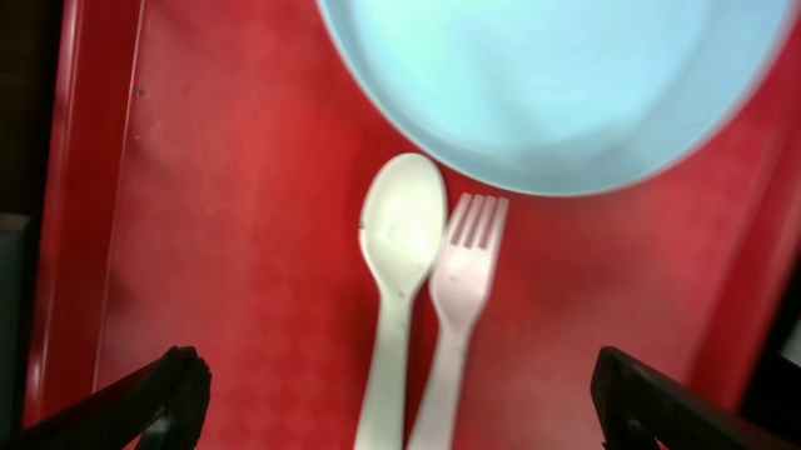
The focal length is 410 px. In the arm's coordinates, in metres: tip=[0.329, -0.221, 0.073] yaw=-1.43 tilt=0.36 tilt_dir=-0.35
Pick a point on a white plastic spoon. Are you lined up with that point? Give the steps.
White plastic spoon: pixel (401, 231)
Going straight down, the gripper lands at: (367, 281)
Gap right in the picture ≈ 0.012 m
Gap up in the picture ≈ 0.022 m
Picture right, in the arm's axes = (cos(yaw), sin(yaw)) = (cos(-1.43), sin(-1.43)) = (0.140, -0.990)
Picture up, in the arm's axes = (-sin(yaw), cos(yaw)) = (0.990, 0.140)
Move = gap right * picture right + gap up * picture up = 0.012 * (0.140, -0.990) + 0.022 * (0.990, 0.140) = (0.023, -0.009) m
Target = tip + move = (0.329, -0.221) + (0.023, -0.009) = (0.352, -0.230) m
Length of the move = sqrt(0.023^2 + (-0.009)^2) = 0.025 m
Lined up (within 0.02 m)? 0.025 >= 0.02, so no
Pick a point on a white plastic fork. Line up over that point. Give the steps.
White plastic fork: pixel (469, 250)
Going straight down, the gripper lands at: (367, 281)
Gap right in the picture ≈ 0.041 m
Gap up in the picture ≈ 0.013 m
Picture right, in the arm's axes = (cos(yaw), sin(yaw)) = (cos(-1.43), sin(-1.43)) = (0.140, -0.990)
Picture up, in the arm's axes = (-sin(yaw), cos(yaw)) = (0.990, 0.140)
Move = gap right * picture right + gap up * picture up = 0.041 * (0.140, -0.990) + 0.013 * (0.990, 0.140) = (0.019, -0.039) m
Target = tip + move = (0.329, -0.221) + (0.019, -0.039) = (0.348, -0.260) m
Length of the move = sqrt(0.019^2 + (-0.039)^2) = 0.043 m
Already lined up (within 0.02 m)? 0.043 >= 0.02, so no
